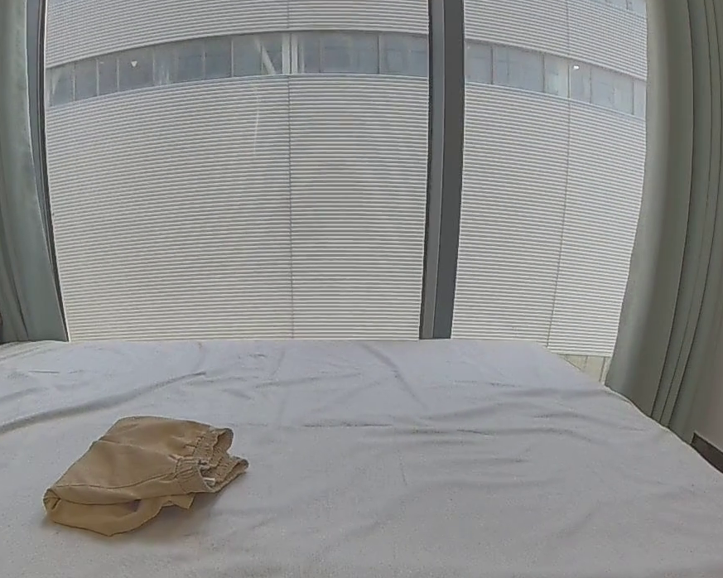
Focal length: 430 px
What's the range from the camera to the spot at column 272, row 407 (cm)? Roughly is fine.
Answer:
81 cm
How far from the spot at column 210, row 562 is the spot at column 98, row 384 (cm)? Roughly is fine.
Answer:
72 cm
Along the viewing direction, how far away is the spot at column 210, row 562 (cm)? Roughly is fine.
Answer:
38 cm
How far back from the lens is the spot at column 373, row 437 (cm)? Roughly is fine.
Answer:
71 cm
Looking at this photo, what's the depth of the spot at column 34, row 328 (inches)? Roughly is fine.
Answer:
51 in
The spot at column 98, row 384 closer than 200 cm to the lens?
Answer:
Yes
